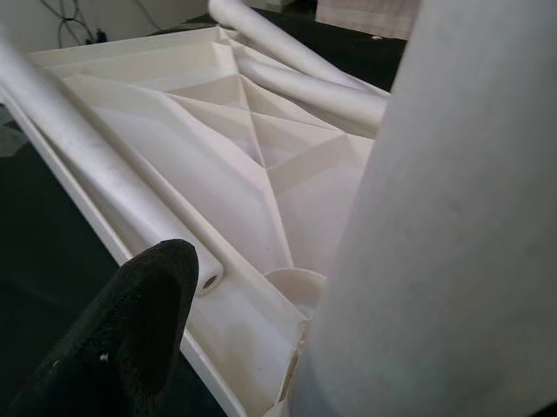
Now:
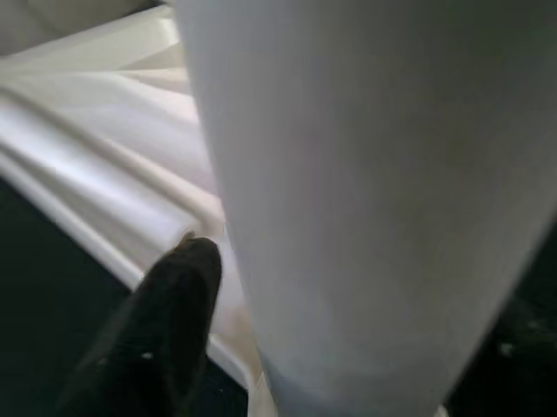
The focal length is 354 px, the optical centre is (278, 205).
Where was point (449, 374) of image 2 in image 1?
out of view
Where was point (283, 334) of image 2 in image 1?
out of view
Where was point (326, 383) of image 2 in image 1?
out of view
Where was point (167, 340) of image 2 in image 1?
on the gripper
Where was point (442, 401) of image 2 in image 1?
out of view
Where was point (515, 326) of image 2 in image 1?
out of view
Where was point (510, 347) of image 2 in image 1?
out of view
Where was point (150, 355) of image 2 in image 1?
on the gripper
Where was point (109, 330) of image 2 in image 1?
on the gripper
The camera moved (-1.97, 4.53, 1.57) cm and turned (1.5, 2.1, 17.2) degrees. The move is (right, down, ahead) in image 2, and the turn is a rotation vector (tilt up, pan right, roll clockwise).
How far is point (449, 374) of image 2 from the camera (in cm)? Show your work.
In image 1: out of view, so can't triangulate
Depth: about 6.3 cm
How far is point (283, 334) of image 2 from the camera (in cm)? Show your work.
In image 1: out of view, so can't triangulate
Depth: about 6.5 cm
